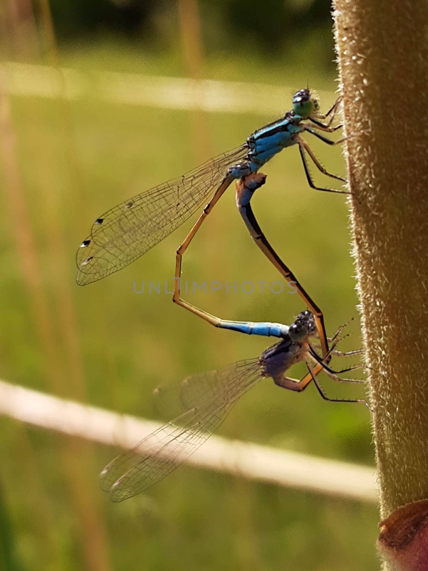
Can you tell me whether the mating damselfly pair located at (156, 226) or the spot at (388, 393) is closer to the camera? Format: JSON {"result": "spot at (388, 393)"}
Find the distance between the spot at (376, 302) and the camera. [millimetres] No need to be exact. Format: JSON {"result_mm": 49}
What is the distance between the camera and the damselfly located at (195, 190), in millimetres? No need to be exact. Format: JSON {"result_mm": 82}
